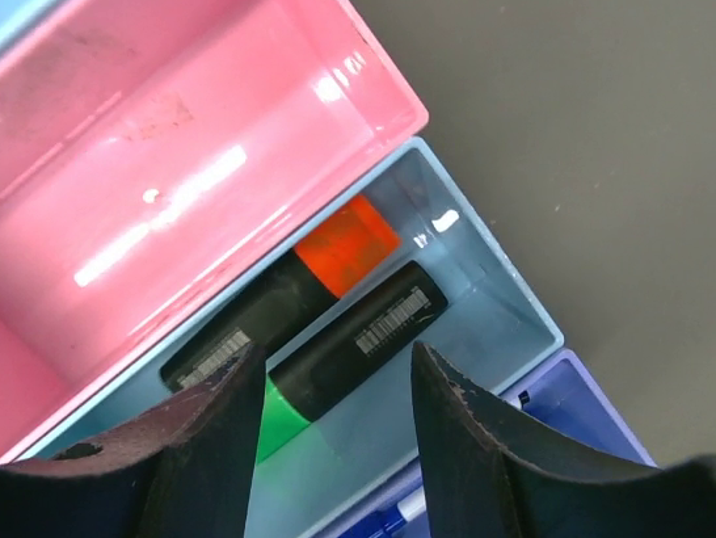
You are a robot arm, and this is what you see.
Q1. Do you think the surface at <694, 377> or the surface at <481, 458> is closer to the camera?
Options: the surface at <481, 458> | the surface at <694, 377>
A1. the surface at <481, 458>

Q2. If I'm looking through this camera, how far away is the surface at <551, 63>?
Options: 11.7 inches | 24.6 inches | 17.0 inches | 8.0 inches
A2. 8.0 inches

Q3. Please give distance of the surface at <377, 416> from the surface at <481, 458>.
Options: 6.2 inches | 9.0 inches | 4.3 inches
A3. 4.3 inches

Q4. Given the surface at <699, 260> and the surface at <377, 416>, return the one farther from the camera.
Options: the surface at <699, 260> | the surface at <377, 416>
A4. the surface at <699, 260>

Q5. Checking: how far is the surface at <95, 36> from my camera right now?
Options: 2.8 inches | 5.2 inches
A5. 5.2 inches

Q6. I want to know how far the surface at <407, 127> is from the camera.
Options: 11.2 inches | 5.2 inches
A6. 5.2 inches

